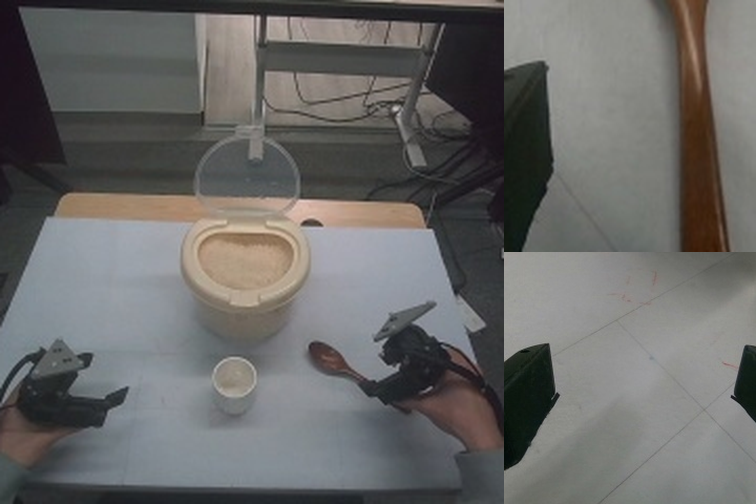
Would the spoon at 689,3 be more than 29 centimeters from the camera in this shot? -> nope
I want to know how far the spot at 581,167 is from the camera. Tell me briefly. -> The depth is 15.7 centimeters.
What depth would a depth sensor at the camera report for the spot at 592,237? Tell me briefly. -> 15.7 centimeters.
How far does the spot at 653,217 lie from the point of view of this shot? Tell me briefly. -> 15.6 centimeters or so.
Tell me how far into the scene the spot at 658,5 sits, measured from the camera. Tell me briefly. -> Depth: 15.7 centimeters.
